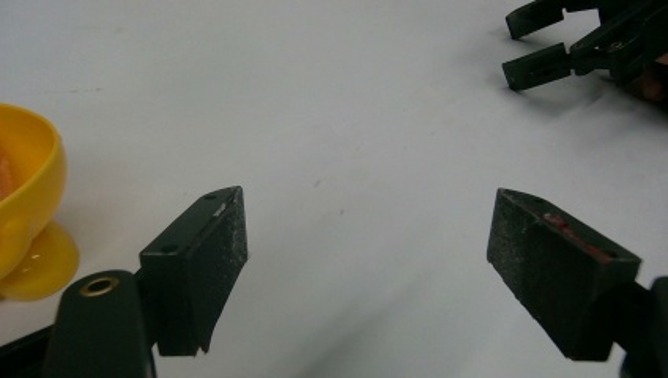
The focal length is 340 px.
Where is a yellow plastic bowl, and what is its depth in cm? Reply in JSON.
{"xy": [38, 260], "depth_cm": 13.4}
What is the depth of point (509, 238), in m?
0.089
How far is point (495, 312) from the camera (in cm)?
15.5
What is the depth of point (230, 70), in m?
0.239
